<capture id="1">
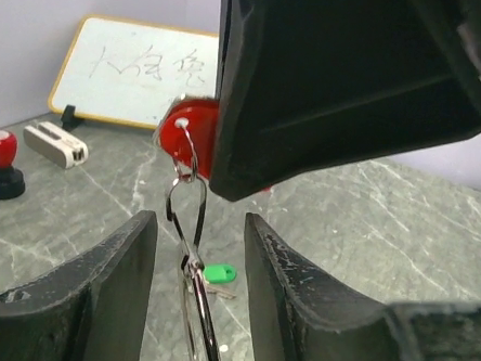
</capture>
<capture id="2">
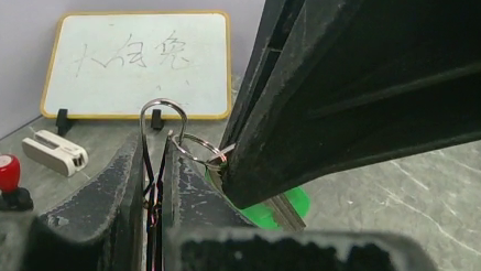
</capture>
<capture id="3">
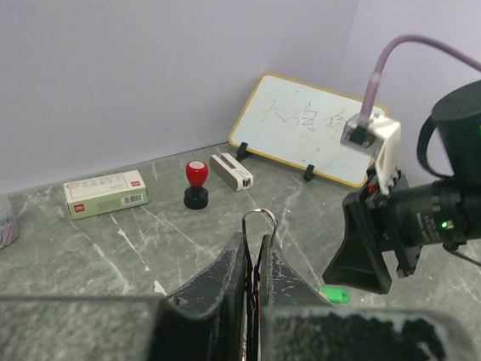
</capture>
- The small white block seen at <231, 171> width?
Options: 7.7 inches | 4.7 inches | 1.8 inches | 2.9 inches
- 1.8 inches
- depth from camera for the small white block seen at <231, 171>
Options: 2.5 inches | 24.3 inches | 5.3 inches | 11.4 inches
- 24.3 inches
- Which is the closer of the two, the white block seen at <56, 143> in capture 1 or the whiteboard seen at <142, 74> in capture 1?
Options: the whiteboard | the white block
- the white block
